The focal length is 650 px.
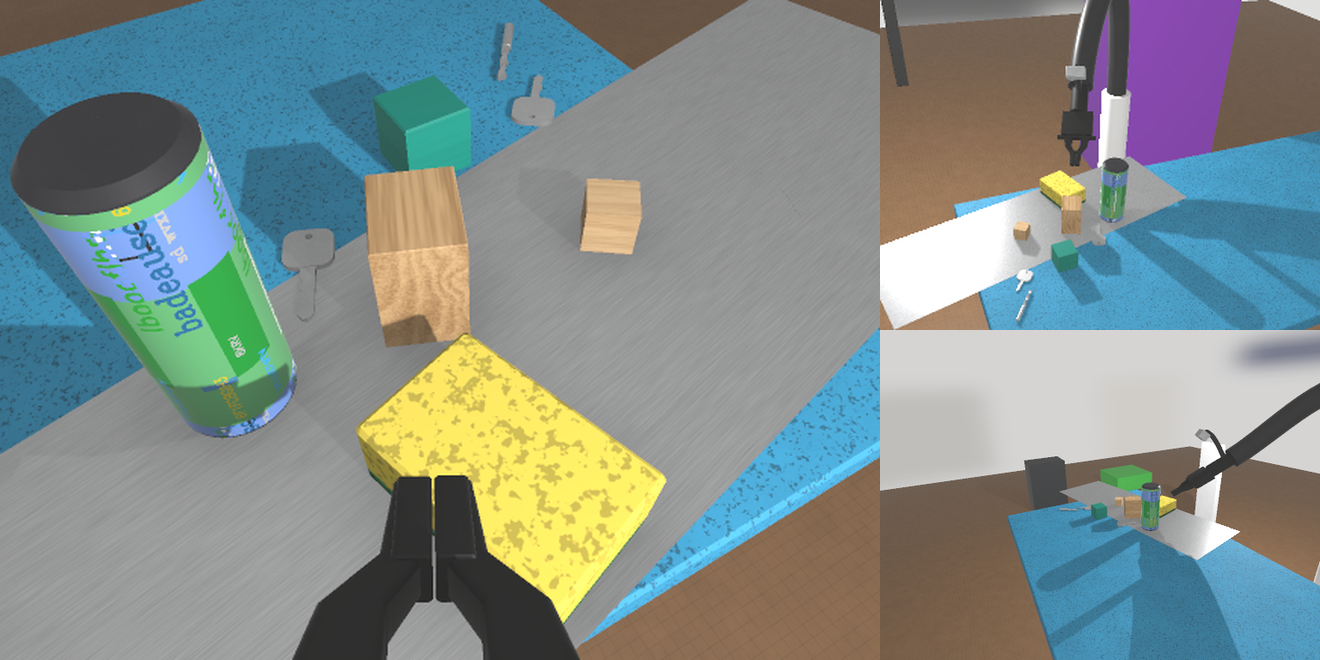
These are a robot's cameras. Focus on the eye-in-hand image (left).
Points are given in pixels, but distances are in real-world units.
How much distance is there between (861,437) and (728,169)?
0.17 meters

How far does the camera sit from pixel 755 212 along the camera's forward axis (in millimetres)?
340

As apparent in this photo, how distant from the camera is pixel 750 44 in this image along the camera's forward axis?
1.431ft

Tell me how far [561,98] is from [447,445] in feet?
0.90

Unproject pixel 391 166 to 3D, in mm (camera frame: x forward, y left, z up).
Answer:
(378, 29, 96)

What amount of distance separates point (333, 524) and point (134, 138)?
153 mm

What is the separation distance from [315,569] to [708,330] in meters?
0.20

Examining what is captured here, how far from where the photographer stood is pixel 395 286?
265 millimetres

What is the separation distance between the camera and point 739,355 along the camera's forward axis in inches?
11.26

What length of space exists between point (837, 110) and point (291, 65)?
13.90 inches

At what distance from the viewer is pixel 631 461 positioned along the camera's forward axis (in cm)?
21.8

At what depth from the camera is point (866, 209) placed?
33.7 centimetres

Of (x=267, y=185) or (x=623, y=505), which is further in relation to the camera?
(x=267, y=185)

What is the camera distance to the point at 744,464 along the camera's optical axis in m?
0.26

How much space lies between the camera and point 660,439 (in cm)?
26.4

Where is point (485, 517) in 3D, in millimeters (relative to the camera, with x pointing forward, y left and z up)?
(209, -15, -61)

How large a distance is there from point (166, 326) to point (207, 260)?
1.08 inches

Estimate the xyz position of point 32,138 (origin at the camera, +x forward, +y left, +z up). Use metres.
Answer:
(0.183, 0.116, 0.055)

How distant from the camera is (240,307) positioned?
224 millimetres
